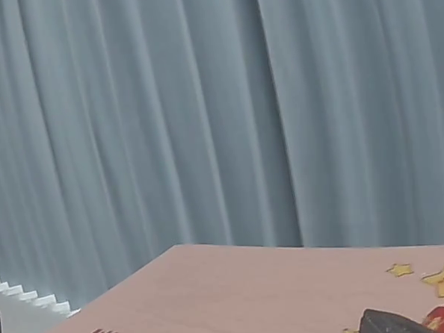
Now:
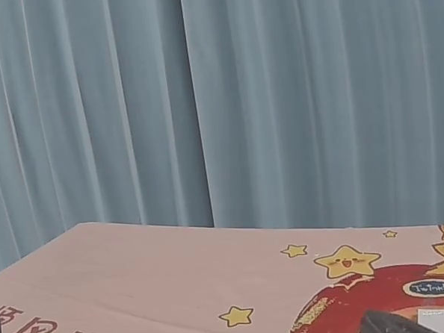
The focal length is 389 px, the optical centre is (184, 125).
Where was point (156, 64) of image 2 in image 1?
[238, 82]
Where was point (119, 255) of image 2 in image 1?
[221, 277]
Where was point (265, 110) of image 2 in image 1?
[352, 123]
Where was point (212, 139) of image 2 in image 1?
[299, 155]
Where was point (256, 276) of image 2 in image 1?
[365, 297]
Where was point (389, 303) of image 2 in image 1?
out of view
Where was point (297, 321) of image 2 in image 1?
out of view
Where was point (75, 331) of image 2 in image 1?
out of view
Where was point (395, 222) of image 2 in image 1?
out of view
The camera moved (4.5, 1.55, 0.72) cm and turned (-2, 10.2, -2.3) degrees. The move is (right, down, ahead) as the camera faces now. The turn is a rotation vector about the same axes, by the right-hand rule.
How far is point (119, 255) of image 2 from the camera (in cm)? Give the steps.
Same point in image 1: (221, 277)
Lens distortion: too large to triangulate
Estimated depth ~ 59.9 cm
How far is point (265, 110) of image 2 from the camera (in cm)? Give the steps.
Same point in image 1: (352, 123)
Lens distortion: too large to triangulate
Estimated depth ~ 106.8 cm
